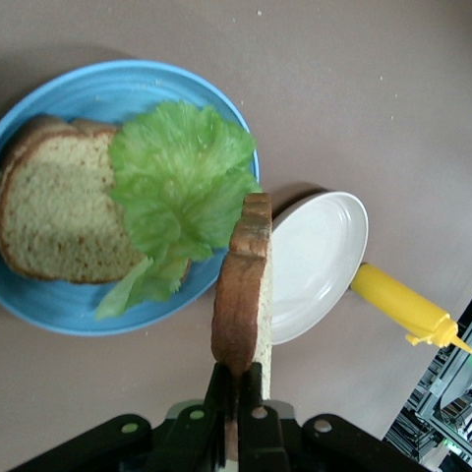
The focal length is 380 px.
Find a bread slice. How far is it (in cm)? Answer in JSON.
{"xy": [57, 226], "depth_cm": 23.4}
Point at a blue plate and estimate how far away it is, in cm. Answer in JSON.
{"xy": [114, 90], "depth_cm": 23.4}
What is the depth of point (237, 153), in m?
0.284
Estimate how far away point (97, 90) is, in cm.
22.8
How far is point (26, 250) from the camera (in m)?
0.228
